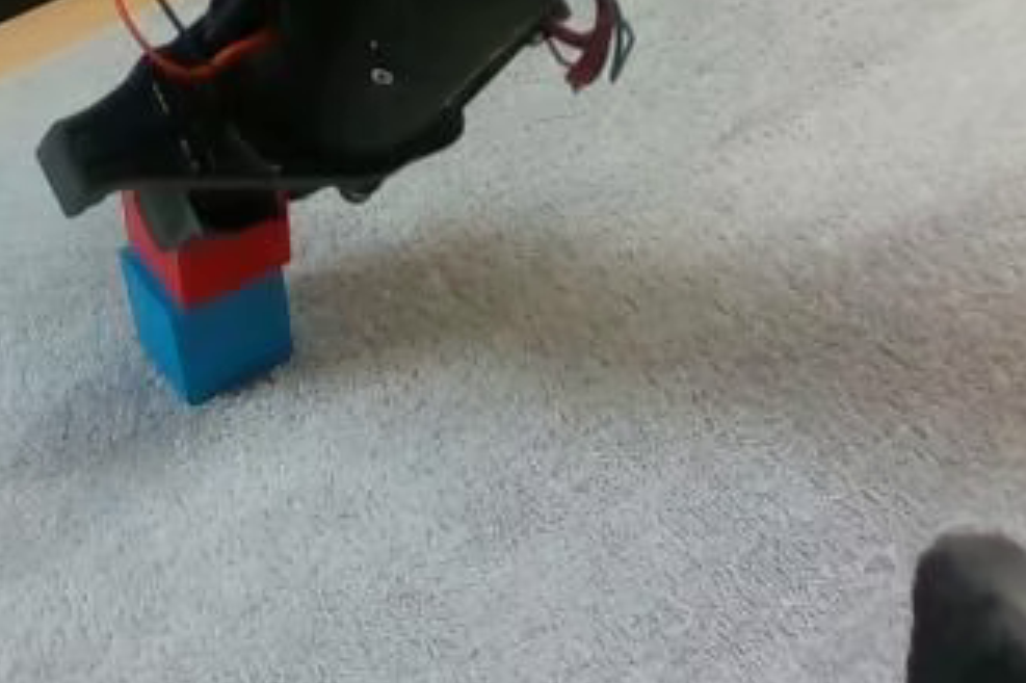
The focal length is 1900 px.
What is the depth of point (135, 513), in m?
0.58
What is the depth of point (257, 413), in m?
0.60
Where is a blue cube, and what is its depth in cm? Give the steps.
Pixel: (210, 347)
Edges: (137, 330), (284, 301)
Span in the image = √((284 − 137)² + (330 − 301)²) = 150 px
True span ≈ 5.1 cm
Depth = focal length × true span ÷ span in the image = 1900 × 5.1 ÷ 150 = 64.6 cm
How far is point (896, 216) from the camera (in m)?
0.63
